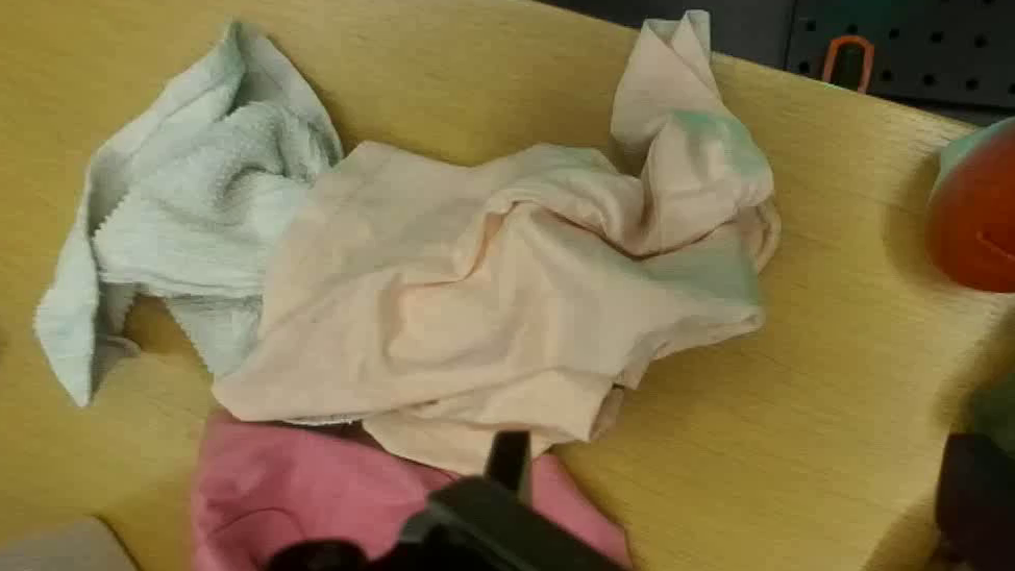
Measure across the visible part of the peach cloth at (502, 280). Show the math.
Real size ≈ 31.6 cm
Edges: (218, 403), (769, 166)
Apparent size = sqrt((769 - 218)^2 + (403 - 166)^2) = 600 px
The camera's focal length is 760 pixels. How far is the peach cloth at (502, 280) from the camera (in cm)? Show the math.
Distance = focal length * real size / apparent size = 760 * 31.6 / 600 = 40.0 cm
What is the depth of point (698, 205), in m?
0.367
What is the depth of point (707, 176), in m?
0.362
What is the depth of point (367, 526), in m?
0.451
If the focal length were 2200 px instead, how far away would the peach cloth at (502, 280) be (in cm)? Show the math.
Distance = focal length * real size / apparent size = 2200 * 31.6 / 600 = 115.9 cm
